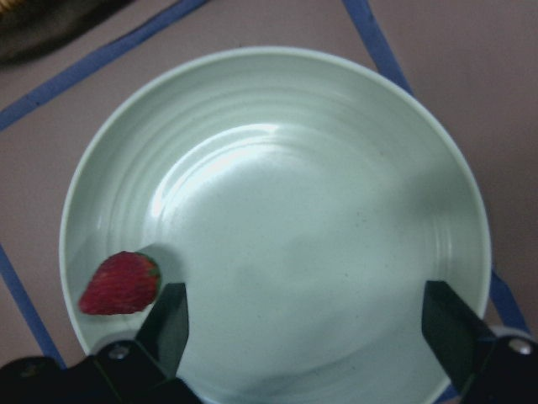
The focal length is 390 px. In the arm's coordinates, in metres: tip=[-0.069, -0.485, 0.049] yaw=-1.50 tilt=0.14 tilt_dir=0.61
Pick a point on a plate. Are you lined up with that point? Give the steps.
Plate: pixel (277, 126)
Going straight down, the gripper lands at: (306, 270)
Offset right in the picture ≈ -0.013 m
Offset up in the picture ≈ 0.071 m
Picture right, in the arm's axes = (cos(yaw), sin(yaw)) = (cos(-1.50), sin(-1.50)) = (0.071, -0.997)
Picture up, in the arm's axes = (-sin(yaw), cos(yaw)) = (0.997, 0.071)
Move = offset right × picture right + offset up × picture up = -0.013 × (0.071, -0.997) + 0.071 × (0.997, 0.071) = (0.070, 0.018) m
Target = tip + move = (-0.069, -0.485) + (0.070, 0.018) = (0.001, -0.467) m
Distance to move = √(0.070² + 0.018²) = 0.072 m
Lined up (within 0.02 m)? 0.072 ≥ 0.02, so no
